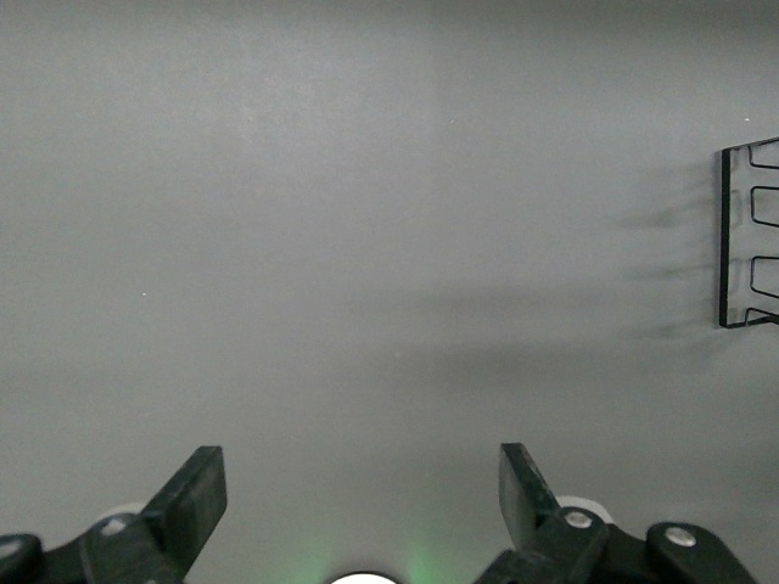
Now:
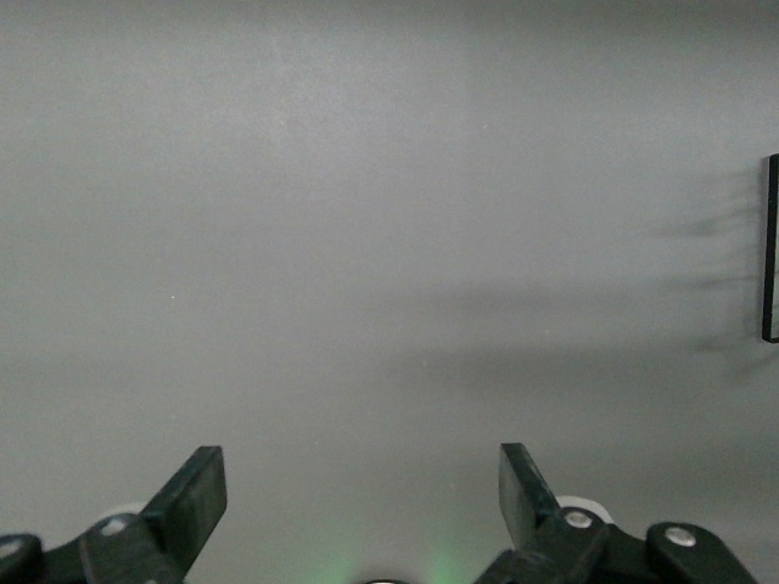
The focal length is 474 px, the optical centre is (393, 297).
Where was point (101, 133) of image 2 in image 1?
[67, 129]
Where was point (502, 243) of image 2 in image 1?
[470, 236]
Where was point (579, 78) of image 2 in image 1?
[542, 74]
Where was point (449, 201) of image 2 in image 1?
[418, 195]
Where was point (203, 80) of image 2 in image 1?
[171, 76]
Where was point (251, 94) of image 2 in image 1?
[219, 90]
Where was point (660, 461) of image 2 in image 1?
[627, 446]
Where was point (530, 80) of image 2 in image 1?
[494, 77]
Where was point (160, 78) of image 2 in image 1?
[126, 73]
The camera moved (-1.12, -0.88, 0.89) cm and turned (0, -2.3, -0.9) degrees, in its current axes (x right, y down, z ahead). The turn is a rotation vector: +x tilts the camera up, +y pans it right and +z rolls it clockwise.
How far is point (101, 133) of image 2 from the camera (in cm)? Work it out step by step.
In image 1: (67, 129)
Lens distortion: small
With the camera's turn undone = (67, 129) rotated by (0, 2.3, 0.9) degrees = (97, 129)
Shift in x = 97 - 101 = -4 px, too small to triangulate
Depth by eye: about 53.7 cm
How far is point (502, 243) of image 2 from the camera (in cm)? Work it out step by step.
In image 1: (470, 236)
Lens distortion: small
With the camera's turn undone = (470, 236) rotated by (0, 2.3, 0.9) degrees = (491, 237)
Shift in x = 491 - 502 = -11 px
Pixels from centre = 491 - 393 = 98 px
Depth = (focal length * move right - pixels from centre * move ahead) / shift = (474 * (-1.12) - 98 * 0.89) / (-11) = (-530.88 - 87.22) / (-11) = -618.1 / (-11) = 56.2 cm
